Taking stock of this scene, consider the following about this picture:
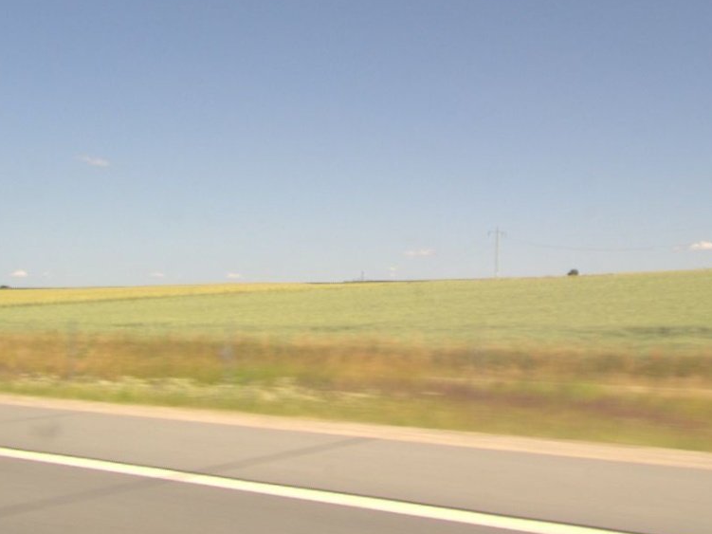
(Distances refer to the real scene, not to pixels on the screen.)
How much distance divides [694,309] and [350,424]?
36.3 metres

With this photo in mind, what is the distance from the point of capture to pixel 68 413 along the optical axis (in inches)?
529

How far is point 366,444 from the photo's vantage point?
9.84 metres

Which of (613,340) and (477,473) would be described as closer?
(477,473)

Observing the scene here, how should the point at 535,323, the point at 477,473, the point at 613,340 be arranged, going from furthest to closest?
the point at 535,323 > the point at 613,340 > the point at 477,473

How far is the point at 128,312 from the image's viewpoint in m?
65.2

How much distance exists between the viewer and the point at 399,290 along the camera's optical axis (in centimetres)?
7976

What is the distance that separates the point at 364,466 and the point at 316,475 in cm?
54

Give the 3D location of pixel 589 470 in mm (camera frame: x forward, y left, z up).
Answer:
(7944, -2047, -1728)

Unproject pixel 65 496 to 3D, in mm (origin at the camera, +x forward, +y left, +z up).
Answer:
(7716, 2219, -1728)

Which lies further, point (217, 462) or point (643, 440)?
point (643, 440)

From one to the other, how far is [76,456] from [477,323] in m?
31.3

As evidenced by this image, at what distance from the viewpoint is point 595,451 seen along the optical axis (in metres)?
9.00

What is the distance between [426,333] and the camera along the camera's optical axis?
1454 inches

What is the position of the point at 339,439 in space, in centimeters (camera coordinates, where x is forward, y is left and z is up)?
(1024, 15, -180)

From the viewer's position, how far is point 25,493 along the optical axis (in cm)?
781

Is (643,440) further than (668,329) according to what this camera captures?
No

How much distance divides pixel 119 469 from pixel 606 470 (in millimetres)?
4368

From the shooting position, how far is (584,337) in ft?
104

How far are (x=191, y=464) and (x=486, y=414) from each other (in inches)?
173

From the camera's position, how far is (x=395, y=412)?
46.2ft

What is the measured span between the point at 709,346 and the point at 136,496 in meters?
22.6

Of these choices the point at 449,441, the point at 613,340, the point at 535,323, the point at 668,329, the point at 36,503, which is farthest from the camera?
the point at 535,323
